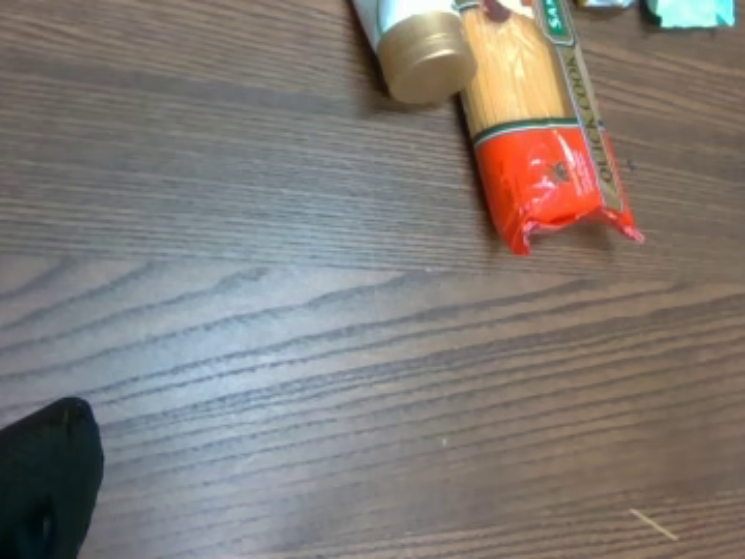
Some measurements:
### how far left-right is the teal packet at [692, 1] relative to the hand
17.2 cm to the right

### How much farther forward along the tool axis is the teal packet at [692, 1] than the fingertips?
approximately 41.0 cm

